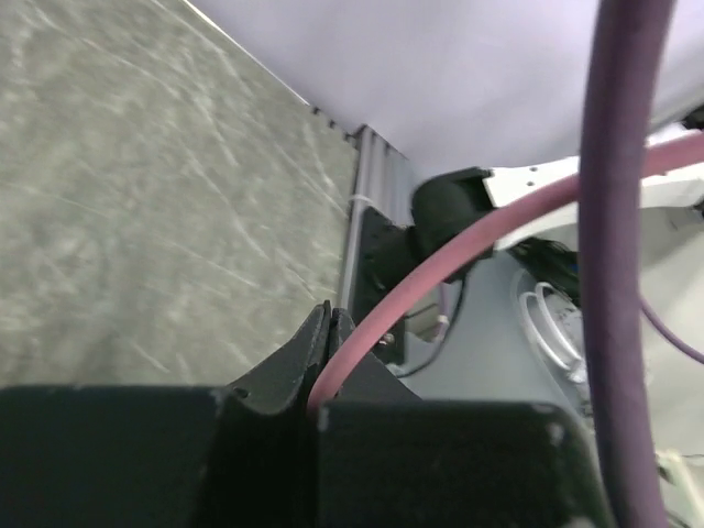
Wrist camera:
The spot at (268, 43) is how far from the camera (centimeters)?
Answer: 59 cm
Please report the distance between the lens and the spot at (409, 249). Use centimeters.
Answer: 43 cm
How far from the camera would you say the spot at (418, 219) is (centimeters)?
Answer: 40 cm
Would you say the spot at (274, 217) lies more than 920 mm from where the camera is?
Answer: no
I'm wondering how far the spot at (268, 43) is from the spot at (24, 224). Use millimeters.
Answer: 442 mm
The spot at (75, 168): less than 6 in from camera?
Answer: no
